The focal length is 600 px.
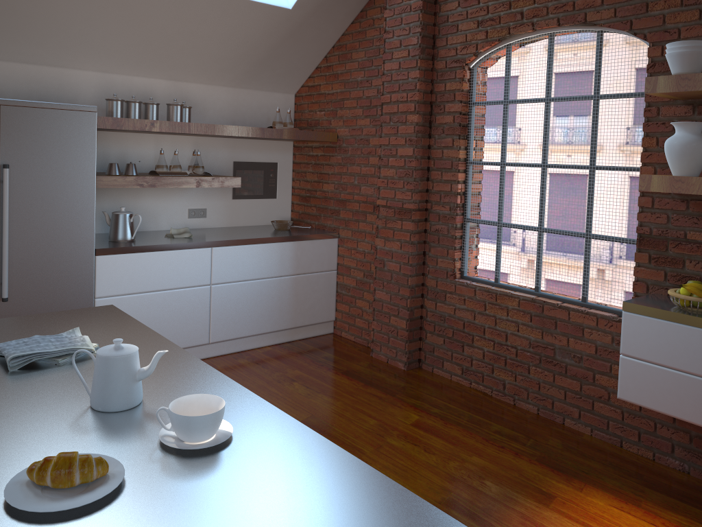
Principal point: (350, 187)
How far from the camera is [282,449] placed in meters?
1.24

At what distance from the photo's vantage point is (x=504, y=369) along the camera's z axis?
12.6ft

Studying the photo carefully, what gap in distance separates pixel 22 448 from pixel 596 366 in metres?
2.99

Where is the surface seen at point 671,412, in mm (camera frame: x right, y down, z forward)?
(1452, 1019, 2733)

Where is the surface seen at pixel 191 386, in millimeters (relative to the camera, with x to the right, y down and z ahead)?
(-411, 513, 1557)

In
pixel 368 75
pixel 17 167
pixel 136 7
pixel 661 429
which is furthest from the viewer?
pixel 368 75

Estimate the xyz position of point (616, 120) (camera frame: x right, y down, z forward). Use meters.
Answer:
(2.97, -0.75, 6.74)

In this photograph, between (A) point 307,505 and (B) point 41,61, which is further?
(B) point 41,61

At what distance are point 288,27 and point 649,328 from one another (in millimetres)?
3319

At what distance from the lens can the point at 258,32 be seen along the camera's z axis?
4.69m

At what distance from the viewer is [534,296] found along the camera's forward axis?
12.2 ft

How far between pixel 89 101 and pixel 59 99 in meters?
0.21

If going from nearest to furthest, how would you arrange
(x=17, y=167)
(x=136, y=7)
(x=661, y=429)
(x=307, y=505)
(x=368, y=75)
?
(x=307, y=505) < (x=661, y=429) < (x=17, y=167) < (x=136, y=7) < (x=368, y=75)

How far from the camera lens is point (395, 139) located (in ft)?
14.4

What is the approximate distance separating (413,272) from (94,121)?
2342 mm

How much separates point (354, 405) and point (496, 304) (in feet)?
3.62

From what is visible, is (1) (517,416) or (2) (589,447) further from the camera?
(1) (517,416)

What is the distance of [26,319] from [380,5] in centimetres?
351

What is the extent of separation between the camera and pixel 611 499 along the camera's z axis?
2.74 meters

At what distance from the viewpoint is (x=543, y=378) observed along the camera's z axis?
11.9 ft

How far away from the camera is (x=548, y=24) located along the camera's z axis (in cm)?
358

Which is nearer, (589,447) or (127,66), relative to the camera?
(589,447)

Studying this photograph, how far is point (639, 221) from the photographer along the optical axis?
3176 millimetres
